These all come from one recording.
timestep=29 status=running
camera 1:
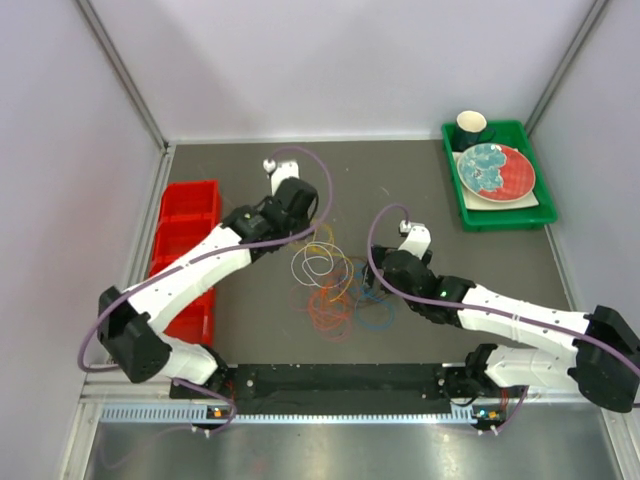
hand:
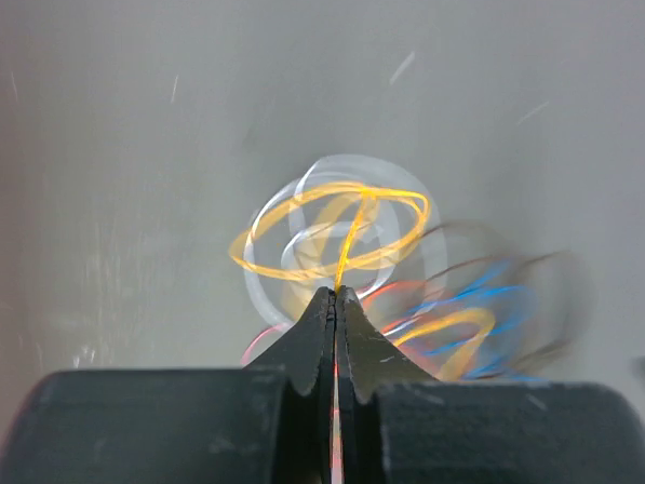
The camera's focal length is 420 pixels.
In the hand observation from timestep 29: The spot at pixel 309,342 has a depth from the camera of 93 millimetres.
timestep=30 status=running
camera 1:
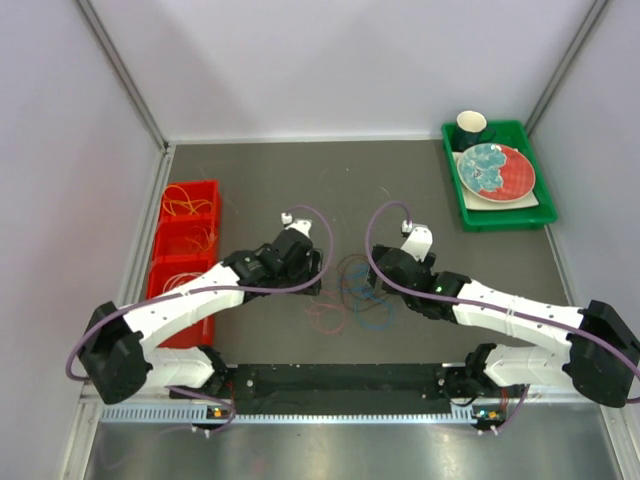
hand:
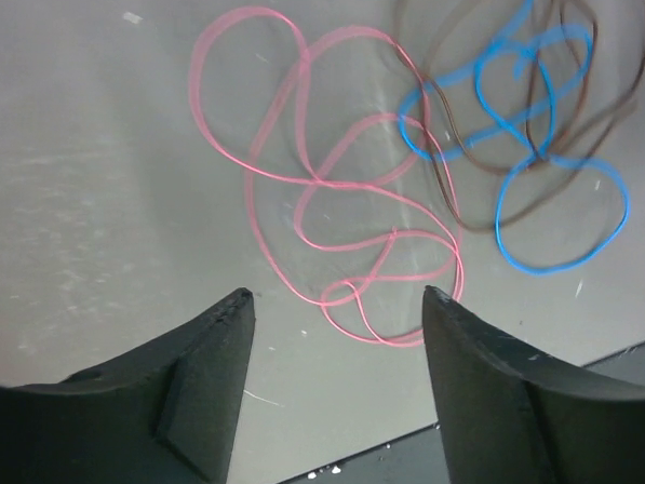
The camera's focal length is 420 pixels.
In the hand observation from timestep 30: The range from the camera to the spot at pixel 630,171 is 268 millimetres.
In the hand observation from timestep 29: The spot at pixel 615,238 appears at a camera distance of 352 millimetres.
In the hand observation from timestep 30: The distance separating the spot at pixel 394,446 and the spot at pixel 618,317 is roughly 188 millimetres.
